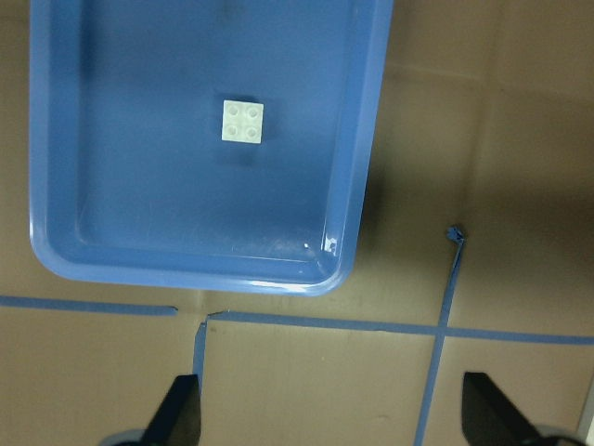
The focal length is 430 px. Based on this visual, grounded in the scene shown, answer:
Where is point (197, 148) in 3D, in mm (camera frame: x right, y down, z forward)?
(-93, -66, 384)

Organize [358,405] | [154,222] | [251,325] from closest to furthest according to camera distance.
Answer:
1. [154,222]
2. [251,325]
3. [358,405]

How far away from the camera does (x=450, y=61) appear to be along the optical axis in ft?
1.29

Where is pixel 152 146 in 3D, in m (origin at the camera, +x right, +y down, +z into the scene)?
(-0.131, -0.067, 0.379)

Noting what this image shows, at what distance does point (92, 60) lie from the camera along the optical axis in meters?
0.36

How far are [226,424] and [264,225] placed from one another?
219mm

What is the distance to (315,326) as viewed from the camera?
1.438ft

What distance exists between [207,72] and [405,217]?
0.23m

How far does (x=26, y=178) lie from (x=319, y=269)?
272mm

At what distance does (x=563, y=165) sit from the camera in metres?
0.43

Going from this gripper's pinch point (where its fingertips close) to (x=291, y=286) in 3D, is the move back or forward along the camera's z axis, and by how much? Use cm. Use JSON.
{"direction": "forward", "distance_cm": 22.0}

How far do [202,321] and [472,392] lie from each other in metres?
0.33

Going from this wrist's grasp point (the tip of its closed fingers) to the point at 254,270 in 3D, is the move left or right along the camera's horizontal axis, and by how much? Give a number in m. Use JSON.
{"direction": "left", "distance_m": 0.054}

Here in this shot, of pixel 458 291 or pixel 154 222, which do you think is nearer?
pixel 154 222

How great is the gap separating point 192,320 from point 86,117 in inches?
8.20

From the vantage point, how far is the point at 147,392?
43.4 centimetres

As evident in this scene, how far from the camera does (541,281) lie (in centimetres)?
45.7

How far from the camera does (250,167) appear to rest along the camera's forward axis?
39.4 cm

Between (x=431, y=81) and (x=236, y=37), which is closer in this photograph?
(x=236, y=37)

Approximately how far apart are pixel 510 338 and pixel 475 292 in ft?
0.23

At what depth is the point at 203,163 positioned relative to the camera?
0.39 m

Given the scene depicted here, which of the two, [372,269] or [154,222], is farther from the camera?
[372,269]

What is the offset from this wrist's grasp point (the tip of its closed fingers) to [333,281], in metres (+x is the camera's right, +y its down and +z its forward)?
(0.018, -0.005, 0.228)

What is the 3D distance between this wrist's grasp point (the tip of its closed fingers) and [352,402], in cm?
33.7

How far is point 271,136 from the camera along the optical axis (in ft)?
1.28

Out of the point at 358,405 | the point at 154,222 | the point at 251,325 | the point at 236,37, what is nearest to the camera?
the point at 236,37

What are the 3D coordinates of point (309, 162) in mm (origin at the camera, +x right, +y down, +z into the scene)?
(8, -56, 400)
